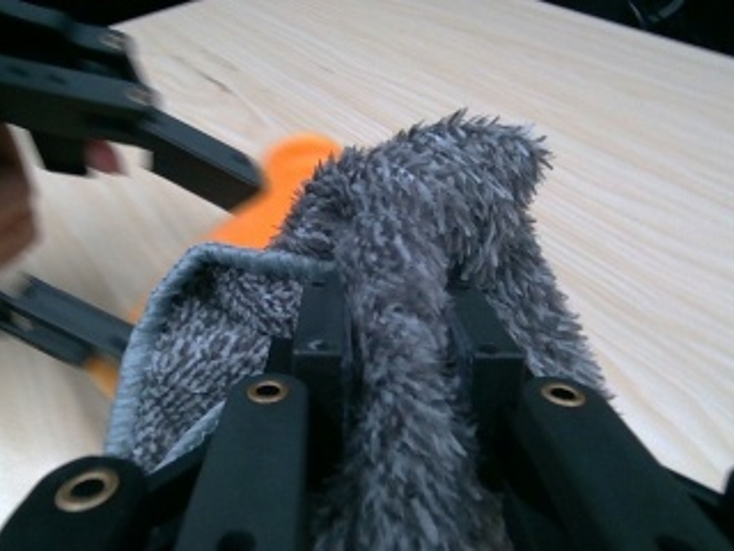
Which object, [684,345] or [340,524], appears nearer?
[340,524]

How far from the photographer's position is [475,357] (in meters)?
0.074

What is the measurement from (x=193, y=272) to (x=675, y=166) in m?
0.321

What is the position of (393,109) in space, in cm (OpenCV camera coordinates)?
(1.9, -12.5, 37.5)

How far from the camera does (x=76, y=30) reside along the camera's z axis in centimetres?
15.1

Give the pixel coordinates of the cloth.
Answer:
(425, 196)

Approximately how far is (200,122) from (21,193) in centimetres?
20.4

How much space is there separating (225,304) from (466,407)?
0.201 feet

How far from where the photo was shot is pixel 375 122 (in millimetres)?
362

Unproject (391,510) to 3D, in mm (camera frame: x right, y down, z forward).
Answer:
(3, 33, 69)

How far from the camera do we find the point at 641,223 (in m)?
0.288

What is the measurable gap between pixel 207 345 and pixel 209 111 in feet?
1.032

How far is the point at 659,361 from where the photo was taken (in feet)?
0.743

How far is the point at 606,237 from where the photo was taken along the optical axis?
0.280 metres

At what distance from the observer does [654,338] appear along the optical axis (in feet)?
0.770

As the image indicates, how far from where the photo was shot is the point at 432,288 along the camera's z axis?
0.086 meters

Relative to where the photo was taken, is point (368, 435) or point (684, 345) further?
point (684, 345)

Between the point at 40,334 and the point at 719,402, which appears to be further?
the point at 719,402
